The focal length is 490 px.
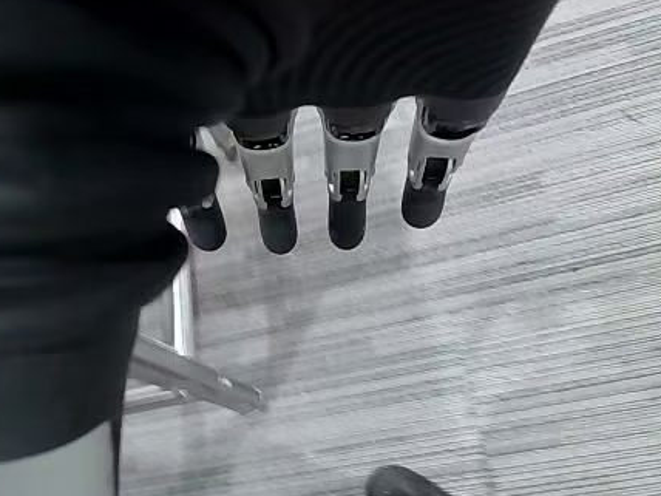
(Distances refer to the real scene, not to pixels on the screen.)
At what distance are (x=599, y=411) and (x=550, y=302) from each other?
0.139 m

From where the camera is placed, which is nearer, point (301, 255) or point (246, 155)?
point (246, 155)

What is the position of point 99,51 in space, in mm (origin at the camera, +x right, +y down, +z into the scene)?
(-22, -18, 47)

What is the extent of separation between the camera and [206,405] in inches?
26.62

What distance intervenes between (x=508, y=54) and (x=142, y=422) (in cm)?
74.1

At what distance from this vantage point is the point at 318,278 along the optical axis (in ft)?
2.290

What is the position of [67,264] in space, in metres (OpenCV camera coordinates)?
(-0.032, 0.002, 0.057)

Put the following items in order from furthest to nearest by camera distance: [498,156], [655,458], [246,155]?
[498,156] → [655,458] → [246,155]

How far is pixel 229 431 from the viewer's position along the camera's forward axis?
2.151 feet

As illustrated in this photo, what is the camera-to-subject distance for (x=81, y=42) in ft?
0.148

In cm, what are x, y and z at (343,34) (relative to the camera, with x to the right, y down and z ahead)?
(0.2, -2.8, 6.9)

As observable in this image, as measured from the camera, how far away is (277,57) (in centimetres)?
7.0

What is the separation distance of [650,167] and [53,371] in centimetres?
74.5

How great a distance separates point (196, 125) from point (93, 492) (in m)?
0.068

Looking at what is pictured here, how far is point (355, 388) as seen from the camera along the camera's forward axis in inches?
25.04

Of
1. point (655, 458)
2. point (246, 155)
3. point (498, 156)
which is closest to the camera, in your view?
point (246, 155)

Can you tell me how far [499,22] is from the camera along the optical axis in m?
0.072

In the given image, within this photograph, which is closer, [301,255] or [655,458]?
[655,458]

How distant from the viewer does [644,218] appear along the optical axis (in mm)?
634

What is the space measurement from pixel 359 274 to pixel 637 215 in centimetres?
35.0

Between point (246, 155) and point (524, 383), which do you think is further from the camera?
point (524, 383)

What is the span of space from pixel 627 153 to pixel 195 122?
0.729m

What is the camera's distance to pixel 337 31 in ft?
0.226
